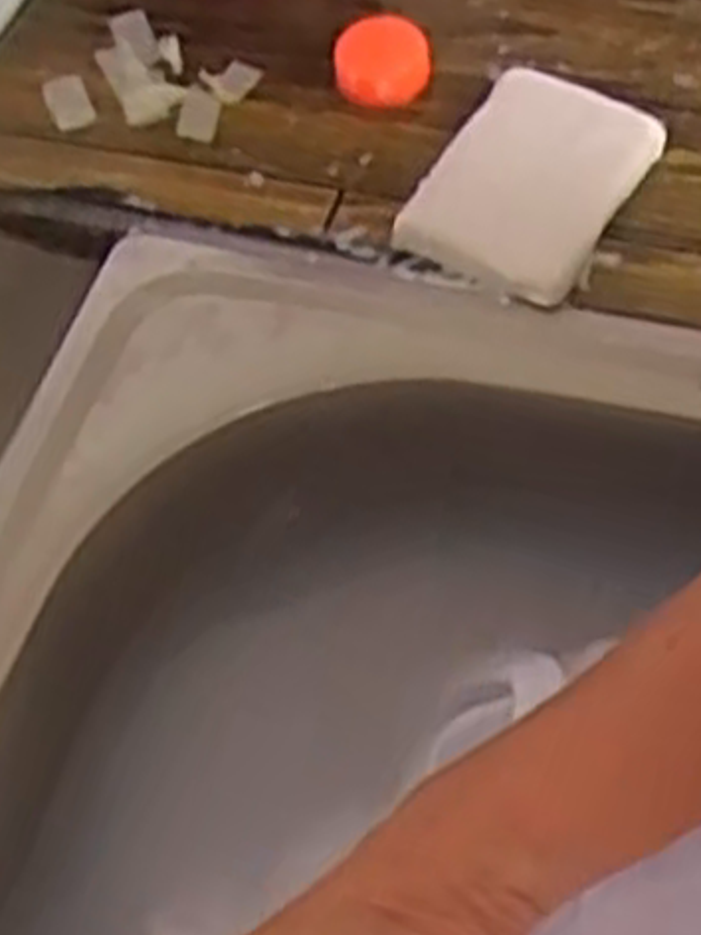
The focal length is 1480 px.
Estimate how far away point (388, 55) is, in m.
0.487
